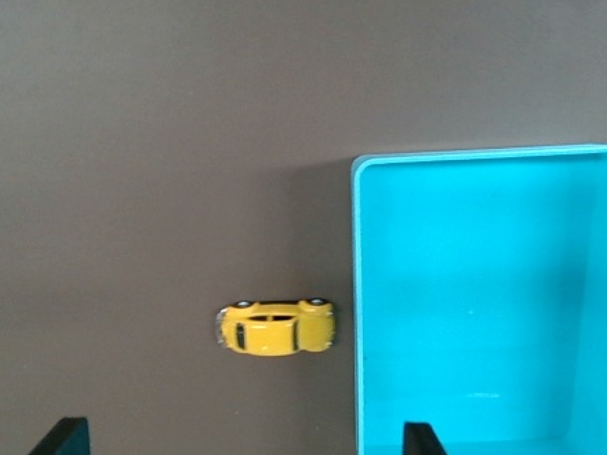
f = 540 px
How wide do my fingers need to spread to hold the car at pixel column 276, row 326? In millimeters, please.
=> 50
Actual length of the car at pixel column 276, row 326, please. In millimeters, please.
=> 108
Based on this photo, what's the distance between the bin at pixel column 490, row 305 and the car at pixel column 276, row 326? In millimeters, please.
=> 207
What is the depth value of the car at pixel column 276, row 326? In millimeters, please.
=> 475
How far is the bin at pixel column 490, row 305 from where the picture was taken? In millimeters, please.
=> 509
